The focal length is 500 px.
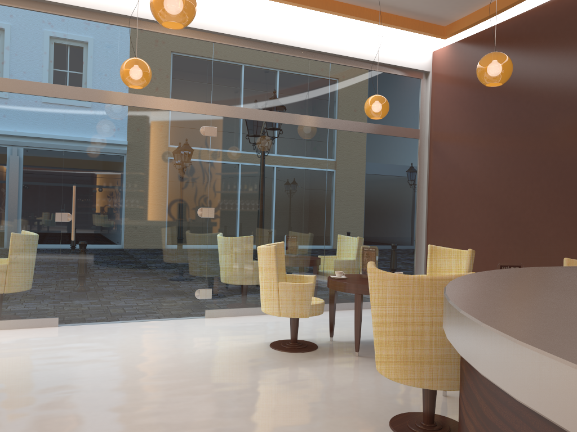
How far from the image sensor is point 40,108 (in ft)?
17.6

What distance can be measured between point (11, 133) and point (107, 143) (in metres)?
0.96

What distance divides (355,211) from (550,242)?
8.15ft

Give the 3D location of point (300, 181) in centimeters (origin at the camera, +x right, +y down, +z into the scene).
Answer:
(15, -45, 665)

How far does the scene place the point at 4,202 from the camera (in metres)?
5.24

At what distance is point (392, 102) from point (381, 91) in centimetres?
24

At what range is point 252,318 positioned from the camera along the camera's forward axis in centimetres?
624

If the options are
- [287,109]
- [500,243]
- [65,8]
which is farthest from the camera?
[287,109]

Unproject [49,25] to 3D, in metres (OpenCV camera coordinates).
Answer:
(-2.57, -2.06, 5.39)

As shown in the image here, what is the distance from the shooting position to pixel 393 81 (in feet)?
23.8

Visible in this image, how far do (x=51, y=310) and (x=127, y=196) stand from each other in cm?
148

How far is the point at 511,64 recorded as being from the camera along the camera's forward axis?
428 centimetres

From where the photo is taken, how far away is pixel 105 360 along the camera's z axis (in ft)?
14.1

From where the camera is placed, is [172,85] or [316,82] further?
[316,82]

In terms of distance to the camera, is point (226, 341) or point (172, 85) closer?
point (226, 341)

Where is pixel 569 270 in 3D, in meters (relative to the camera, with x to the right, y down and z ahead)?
(1.18, 0.23, 2.11)

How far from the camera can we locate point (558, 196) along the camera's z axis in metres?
5.41

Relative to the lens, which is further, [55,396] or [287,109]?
[287,109]

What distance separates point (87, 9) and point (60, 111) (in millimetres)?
1170

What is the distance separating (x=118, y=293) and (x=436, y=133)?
4.88 m

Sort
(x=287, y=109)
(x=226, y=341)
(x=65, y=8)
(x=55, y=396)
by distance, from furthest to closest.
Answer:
(x=287, y=109) > (x=65, y=8) > (x=226, y=341) > (x=55, y=396)

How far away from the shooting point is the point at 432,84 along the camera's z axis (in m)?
7.41

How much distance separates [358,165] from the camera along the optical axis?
702 cm
